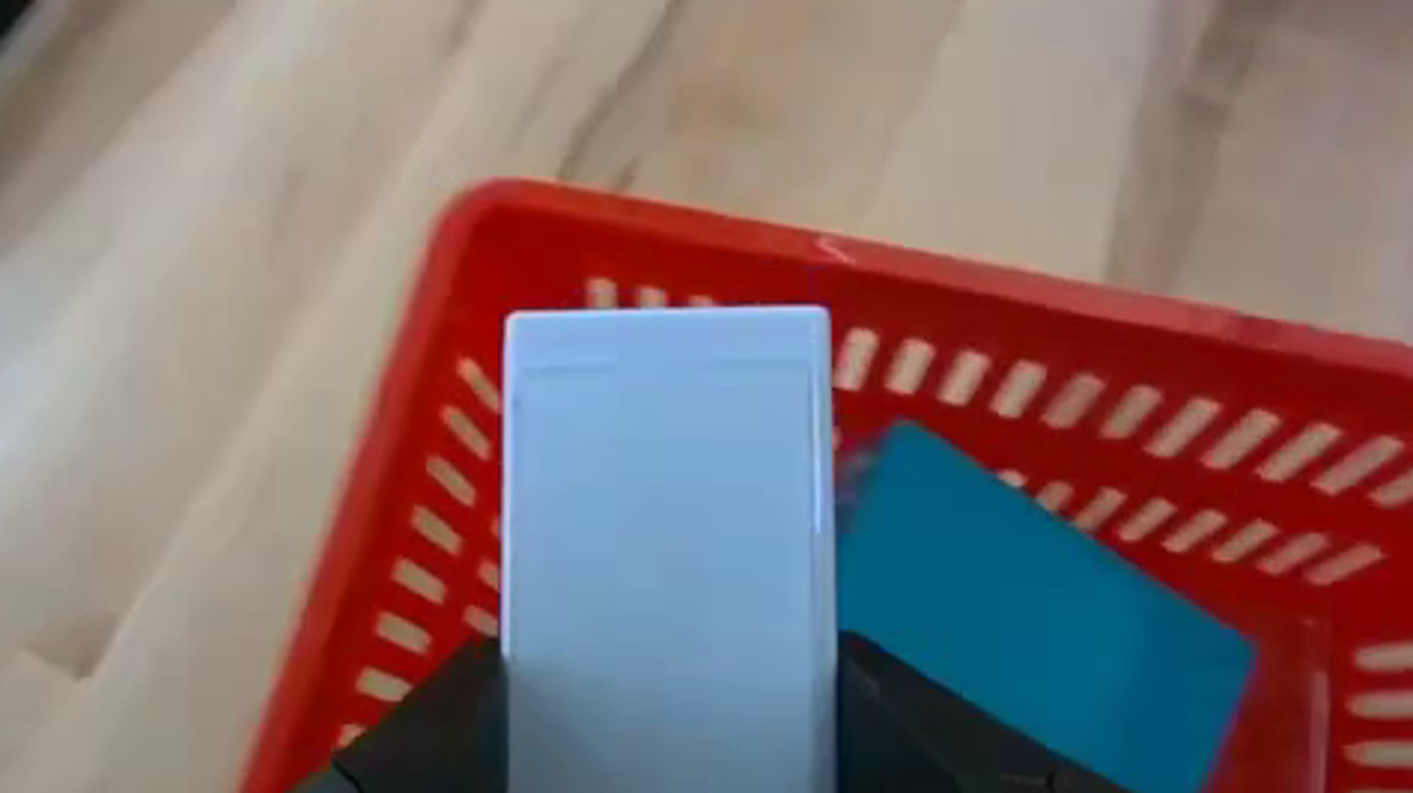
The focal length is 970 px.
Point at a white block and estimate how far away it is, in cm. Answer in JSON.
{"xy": [666, 624], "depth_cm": 9.8}
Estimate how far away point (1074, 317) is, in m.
0.110
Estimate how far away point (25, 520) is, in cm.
17.5
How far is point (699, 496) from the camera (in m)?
0.100
